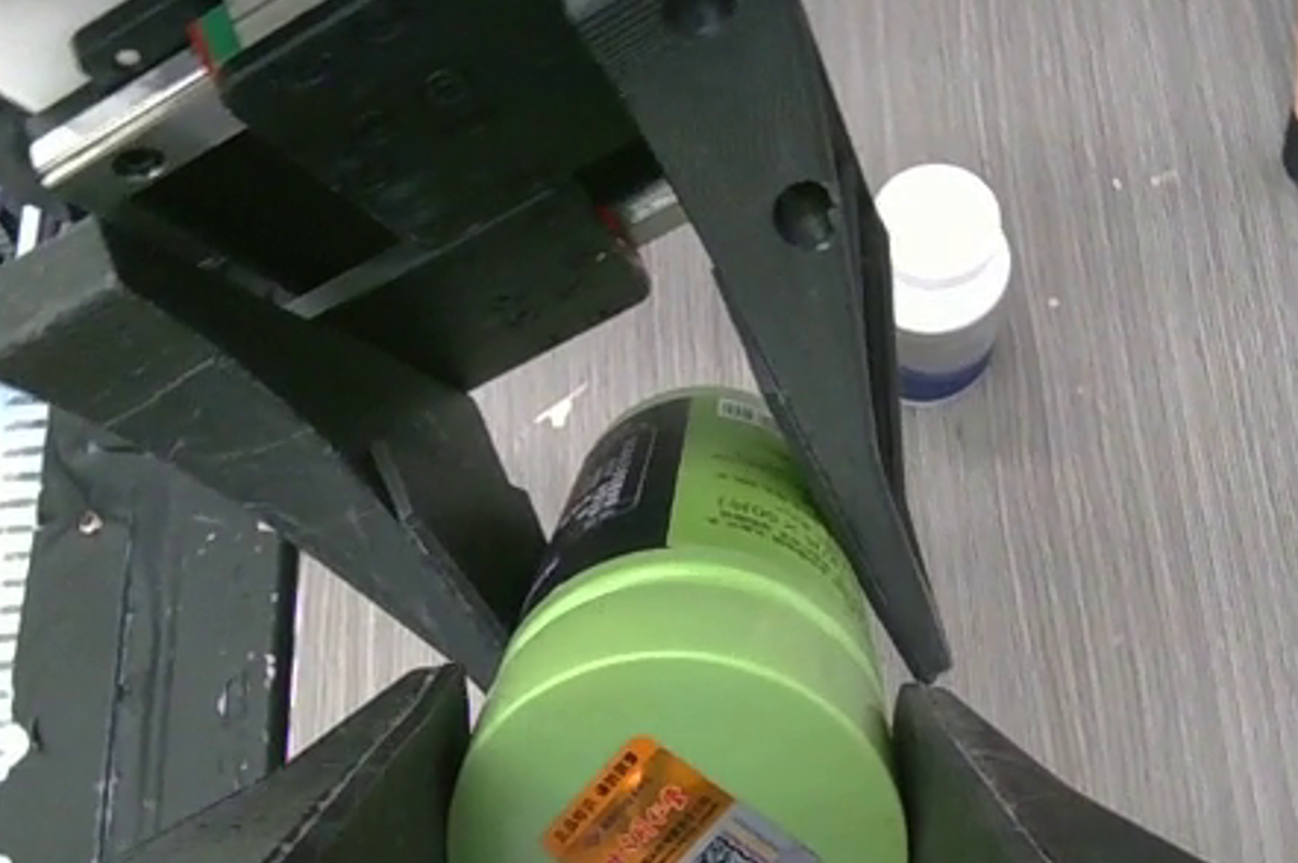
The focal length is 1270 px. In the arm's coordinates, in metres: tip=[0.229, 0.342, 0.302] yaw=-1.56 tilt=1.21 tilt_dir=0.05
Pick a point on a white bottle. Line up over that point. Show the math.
White bottle: at (944, 280)
Spot straight below the gripper: (671, 705)
Gap right in the image ≈ 0.059 m
Gap up in the image ≈ 0.174 m
Image right, in the arm's axes = (cos(yaw), sin(yaw)) = (cos(-1.56), sin(-1.56)) = (0.011, -1.000)
Image up, in the arm's axes = (-sin(yaw), cos(yaw)) = (1.000, 0.011)
Move = gap right * image right + gap up * image up = 0.059 * (0.011, -1.000) + 0.174 * (1.000, 0.011) = (0.175, -0.057) m
Goal = tip + move = (0.229, 0.342) + (0.175, -0.057) = (0.404, 0.285) m
Distance to move = sqrt(0.175^2 + (-0.057)^2) = 0.184 m
Lined up before the move (within 0.02 m)? 0.184 >= 0.02, so no
